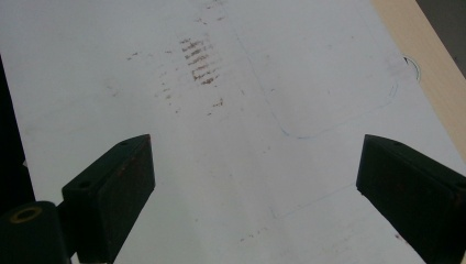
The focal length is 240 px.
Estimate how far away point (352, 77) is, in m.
0.320
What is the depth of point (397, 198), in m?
0.077
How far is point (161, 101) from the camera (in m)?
0.305
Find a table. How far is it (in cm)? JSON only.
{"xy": [424, 61], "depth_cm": 35.2}
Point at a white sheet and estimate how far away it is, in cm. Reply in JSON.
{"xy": [308, 50], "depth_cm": 32.6}
